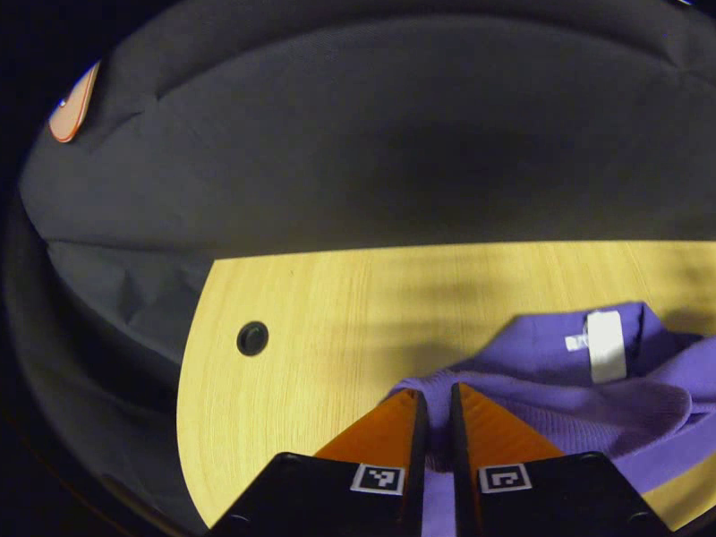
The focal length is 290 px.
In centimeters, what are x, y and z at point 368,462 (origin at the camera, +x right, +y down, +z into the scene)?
(-0.1, 6.9, 7.2)

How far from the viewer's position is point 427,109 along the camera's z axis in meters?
0.18

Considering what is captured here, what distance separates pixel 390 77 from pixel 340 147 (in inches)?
3.46

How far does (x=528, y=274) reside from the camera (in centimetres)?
32.9

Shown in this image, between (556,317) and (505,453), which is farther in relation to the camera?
(556,317)

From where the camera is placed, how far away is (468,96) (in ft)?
0.53

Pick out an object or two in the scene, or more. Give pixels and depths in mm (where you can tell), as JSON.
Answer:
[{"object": "white label", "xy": [603, 346]}, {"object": "purple garment", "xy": [619, 396]}, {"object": "light wooden table", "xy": [289, 324], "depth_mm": 399}]

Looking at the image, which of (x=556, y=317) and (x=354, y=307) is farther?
(x=354, y=307)

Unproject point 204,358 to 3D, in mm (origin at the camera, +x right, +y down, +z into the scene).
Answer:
(-264, 159, 404)

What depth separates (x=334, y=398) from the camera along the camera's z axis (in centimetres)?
32.1

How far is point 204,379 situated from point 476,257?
1.545 feet

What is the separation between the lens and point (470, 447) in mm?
74

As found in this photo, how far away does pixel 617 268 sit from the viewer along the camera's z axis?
11.23 inches

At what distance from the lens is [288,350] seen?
377 mm

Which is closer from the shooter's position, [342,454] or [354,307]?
[342,454]

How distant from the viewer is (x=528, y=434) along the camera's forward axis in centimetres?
7.3

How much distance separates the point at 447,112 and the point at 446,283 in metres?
0.24

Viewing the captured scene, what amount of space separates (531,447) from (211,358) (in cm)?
46.0
